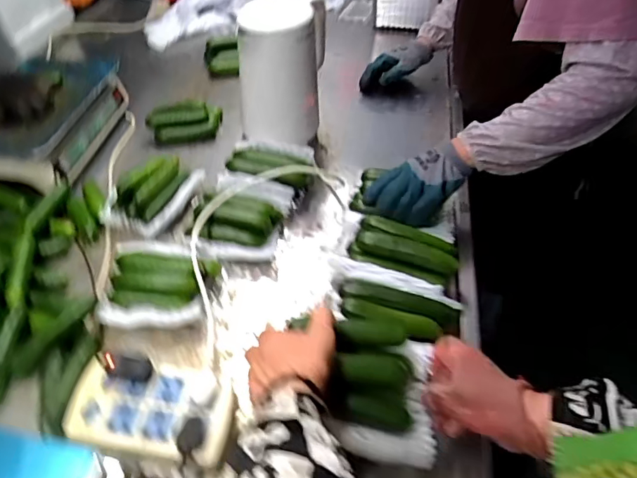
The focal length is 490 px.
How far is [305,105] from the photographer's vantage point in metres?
0.827

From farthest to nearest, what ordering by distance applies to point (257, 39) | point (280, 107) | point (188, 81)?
1. point (188, 81)
2. point (280, 107)
3. point (257, 39)

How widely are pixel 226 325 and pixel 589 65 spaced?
1.889ft

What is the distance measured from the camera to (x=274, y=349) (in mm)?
515

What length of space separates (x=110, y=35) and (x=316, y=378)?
4.051ft

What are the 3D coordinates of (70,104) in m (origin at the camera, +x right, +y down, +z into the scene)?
(-0.475, -0.257, 0.855)

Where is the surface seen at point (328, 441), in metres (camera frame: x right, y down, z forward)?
(0.005, 0.151, 0.392)

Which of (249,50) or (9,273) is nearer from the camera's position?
(9,273)

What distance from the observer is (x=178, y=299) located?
643 millimetres

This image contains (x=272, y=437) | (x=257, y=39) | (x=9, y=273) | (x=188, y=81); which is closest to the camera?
(x=272, y=437)

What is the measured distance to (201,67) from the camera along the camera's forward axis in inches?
44.97

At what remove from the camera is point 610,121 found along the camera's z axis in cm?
67.3

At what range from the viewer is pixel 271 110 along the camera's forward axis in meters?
0.829

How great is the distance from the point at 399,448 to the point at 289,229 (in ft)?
1.253

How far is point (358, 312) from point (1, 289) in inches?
18.48

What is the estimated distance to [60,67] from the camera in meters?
0.894

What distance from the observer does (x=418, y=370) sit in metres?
0.568

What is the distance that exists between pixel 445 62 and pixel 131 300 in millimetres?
832

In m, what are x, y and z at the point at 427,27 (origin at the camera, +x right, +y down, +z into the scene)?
(0.225, -0.443, 1.010)

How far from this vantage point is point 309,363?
0.486 m

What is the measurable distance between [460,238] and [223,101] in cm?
61.2

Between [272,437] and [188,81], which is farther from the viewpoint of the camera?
[188,81]

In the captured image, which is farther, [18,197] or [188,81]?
[188,81]
